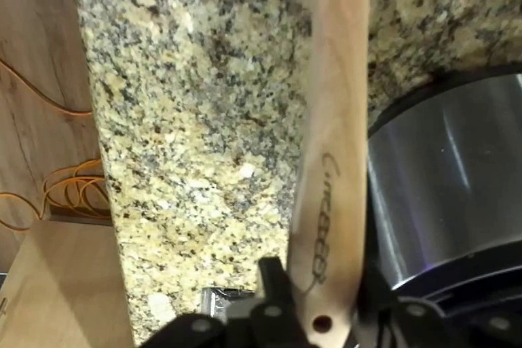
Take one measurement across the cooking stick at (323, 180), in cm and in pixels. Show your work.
True size ~ 2.0 cm
Edge pixels: (299, 179), (366, 183)
Apparent size = sqrt((366 - 299)**2 + (183 - 179)**2) = 67 px
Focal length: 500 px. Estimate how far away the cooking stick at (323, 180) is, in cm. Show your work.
Depth = focal length * true size / apparent size = 500 * 2.0 / 67 = 14.9 cm
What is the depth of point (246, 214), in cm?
49.6
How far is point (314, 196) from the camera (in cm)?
14.9
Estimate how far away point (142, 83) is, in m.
0.39
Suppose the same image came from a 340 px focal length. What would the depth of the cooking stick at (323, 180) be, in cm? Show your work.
Depth = focal length * true size / apparent size = 340 * 2.0 / 67 = 10.1 cm
